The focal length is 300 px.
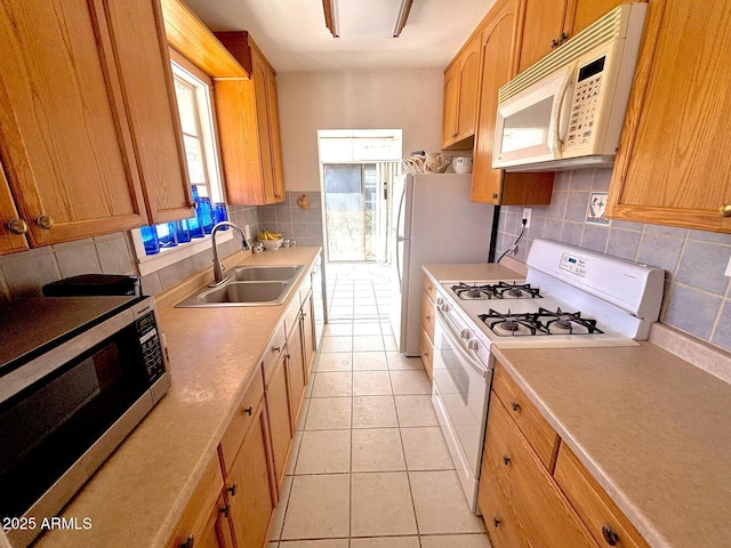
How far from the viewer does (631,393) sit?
0.83 meters

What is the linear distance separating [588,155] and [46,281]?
69.4 inches

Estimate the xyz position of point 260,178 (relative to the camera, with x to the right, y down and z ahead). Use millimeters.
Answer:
(-805, -735, 2291)

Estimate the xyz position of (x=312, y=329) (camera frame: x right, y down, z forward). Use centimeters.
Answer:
(-44, 45, 244)

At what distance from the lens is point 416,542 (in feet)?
4.17

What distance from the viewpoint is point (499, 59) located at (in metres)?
1.69

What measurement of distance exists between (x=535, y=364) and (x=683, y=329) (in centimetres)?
53

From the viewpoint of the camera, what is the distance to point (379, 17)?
5.65 ft

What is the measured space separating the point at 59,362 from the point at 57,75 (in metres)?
0.68

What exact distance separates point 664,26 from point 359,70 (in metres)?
2.48

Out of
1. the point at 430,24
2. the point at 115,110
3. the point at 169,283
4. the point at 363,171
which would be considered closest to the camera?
the point at 115,110

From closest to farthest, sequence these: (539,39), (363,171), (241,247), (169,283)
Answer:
1. (539,39)
2. (169,283)
3. (241,247)
4. (363,171)

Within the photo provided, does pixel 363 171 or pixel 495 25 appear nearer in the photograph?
pixel 495 25

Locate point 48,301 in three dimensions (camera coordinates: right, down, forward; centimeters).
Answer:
(-79, 7, 74)

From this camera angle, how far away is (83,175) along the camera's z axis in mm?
767

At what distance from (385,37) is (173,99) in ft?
4.95

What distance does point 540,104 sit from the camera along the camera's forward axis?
3.83 ft

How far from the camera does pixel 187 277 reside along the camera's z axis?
1.71 meters

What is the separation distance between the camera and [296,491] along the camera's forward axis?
1487mm

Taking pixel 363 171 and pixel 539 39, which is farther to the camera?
pixel 363 171

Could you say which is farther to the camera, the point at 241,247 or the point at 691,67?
the point at 241,247

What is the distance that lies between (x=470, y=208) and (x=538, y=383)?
163cm

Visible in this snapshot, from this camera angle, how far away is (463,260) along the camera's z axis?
2.37 m
